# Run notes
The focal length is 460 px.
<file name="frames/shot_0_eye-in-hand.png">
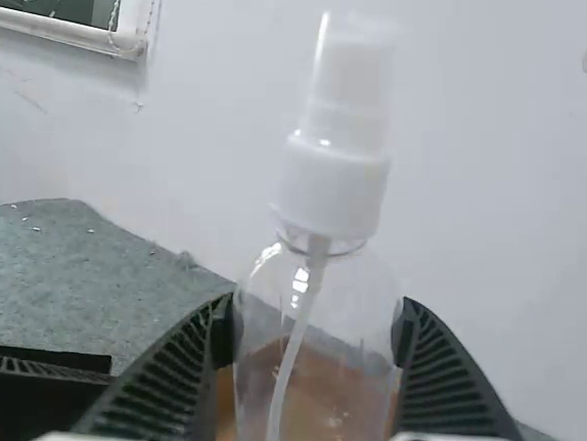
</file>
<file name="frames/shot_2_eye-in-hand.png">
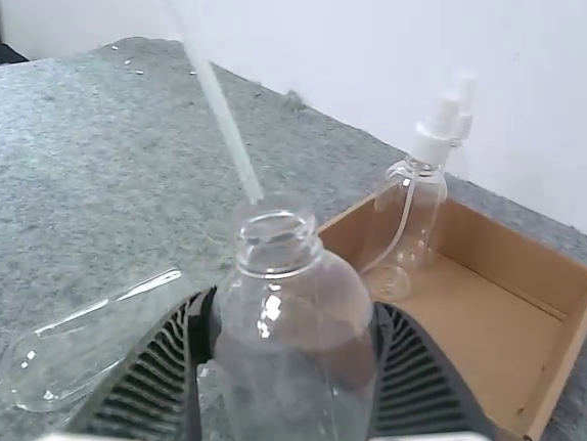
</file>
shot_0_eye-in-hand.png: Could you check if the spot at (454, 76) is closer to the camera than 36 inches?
yes
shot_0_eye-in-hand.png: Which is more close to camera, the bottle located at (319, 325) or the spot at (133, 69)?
the bottle located at (319, 325)
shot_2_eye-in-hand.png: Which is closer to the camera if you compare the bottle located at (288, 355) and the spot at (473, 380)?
the bottle located at (288, 355)
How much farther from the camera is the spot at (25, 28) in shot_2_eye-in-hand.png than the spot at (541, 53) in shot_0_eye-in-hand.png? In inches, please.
24.1 inches
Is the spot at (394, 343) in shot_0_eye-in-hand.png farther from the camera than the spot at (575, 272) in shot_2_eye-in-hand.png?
no
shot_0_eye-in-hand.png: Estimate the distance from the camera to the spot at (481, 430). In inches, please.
3.1 inches
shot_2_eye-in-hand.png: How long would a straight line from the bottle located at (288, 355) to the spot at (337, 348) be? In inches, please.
0.5 inches
